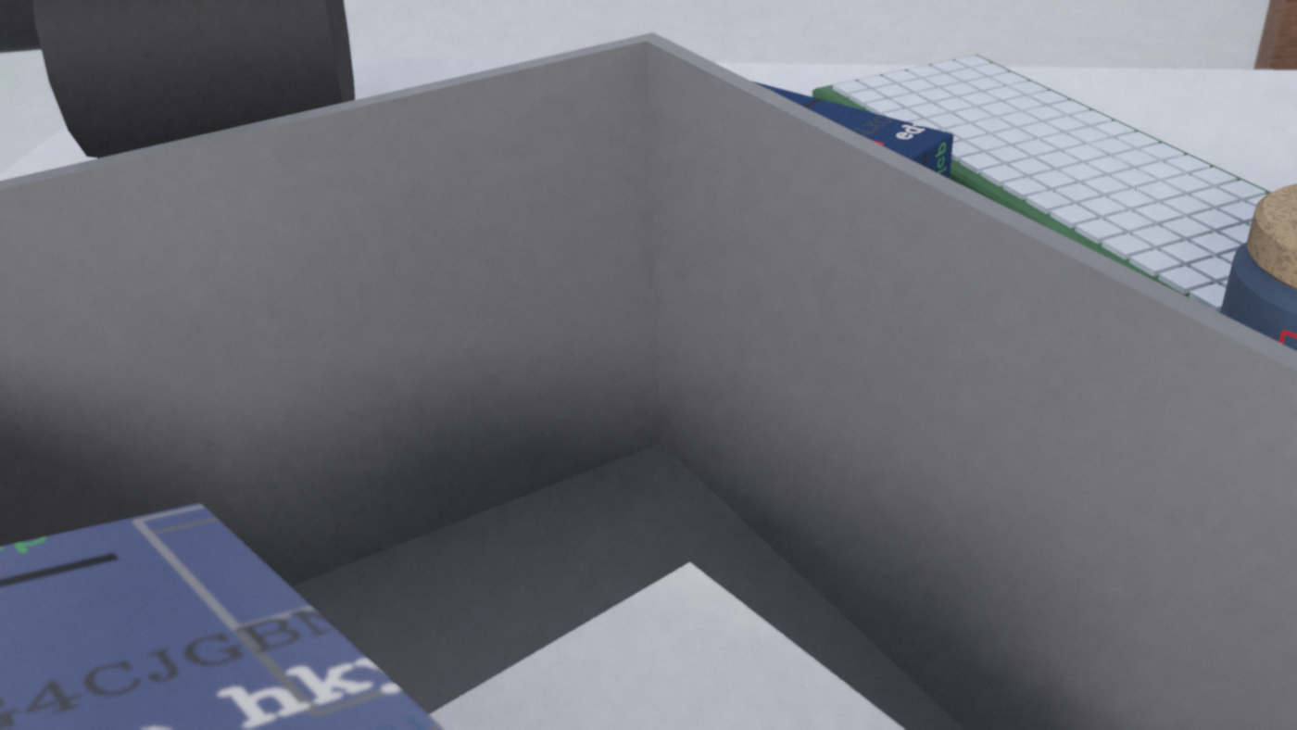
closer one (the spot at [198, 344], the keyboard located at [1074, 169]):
the spot at [198, 344]
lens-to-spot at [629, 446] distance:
0.505 m
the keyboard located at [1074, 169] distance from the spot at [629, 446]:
0.331 m
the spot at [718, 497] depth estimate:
0.482 m
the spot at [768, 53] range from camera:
2.935 m
